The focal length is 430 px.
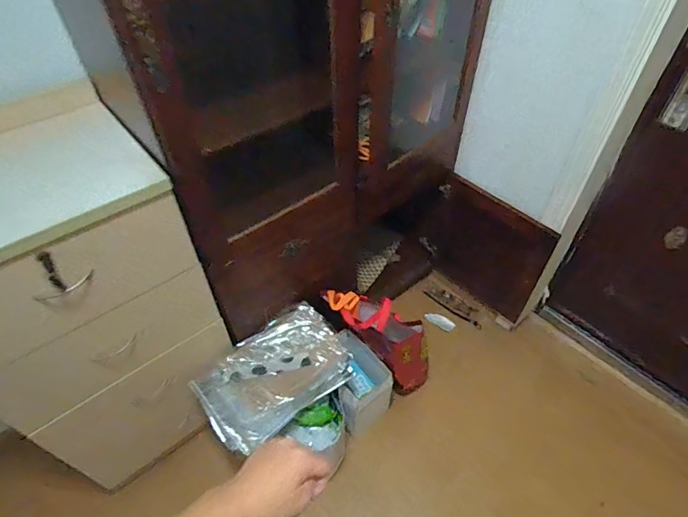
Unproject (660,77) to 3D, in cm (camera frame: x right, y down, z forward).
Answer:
(79.2, -45.2, 107.8)

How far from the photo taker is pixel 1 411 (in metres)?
0.985

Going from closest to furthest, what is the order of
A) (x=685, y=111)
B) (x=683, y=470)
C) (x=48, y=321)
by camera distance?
1. (x=48, y=321)
2. (x=685, y=111)
3. (x=683, y=470)

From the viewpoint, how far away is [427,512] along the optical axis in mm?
1492

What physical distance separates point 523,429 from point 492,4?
142.5 cm

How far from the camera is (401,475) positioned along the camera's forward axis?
156.4 cm

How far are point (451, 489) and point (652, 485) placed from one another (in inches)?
25.18

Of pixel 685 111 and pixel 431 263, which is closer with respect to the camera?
pixel 685 111

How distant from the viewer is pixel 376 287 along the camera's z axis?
179.4cm

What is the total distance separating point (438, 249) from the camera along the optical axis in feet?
5.910

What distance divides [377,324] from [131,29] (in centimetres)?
95.2

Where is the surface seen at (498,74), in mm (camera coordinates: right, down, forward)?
(455, -544, 1274)

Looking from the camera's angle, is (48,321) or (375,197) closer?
(48,321)

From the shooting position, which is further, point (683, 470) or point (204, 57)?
point (683, 470)

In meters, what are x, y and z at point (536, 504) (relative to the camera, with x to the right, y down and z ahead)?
(0.653, 0.836, 1.466)

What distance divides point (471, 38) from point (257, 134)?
2.345 ft

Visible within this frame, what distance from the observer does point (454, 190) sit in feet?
5.320

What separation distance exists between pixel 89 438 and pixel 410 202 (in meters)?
1.295

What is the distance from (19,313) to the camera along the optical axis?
0.860 meters

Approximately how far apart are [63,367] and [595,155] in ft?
4.679

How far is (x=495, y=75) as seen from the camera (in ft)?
4.209

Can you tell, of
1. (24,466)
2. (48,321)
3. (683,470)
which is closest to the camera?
(48,321)

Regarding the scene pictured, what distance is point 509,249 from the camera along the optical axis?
167.1 centimetres
